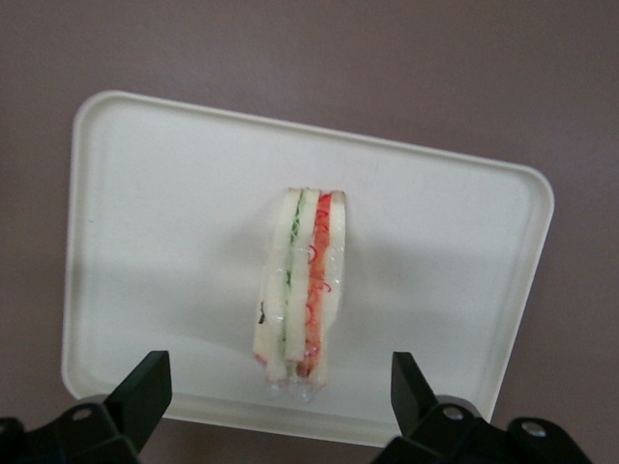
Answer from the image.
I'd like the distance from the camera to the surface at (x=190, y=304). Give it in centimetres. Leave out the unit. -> 31.7
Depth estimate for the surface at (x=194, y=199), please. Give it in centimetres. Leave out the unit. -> 30.0
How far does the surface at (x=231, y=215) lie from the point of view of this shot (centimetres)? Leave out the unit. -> 30.3
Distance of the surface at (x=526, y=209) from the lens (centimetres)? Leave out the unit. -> 30.6
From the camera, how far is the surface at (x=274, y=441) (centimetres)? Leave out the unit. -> 34.5
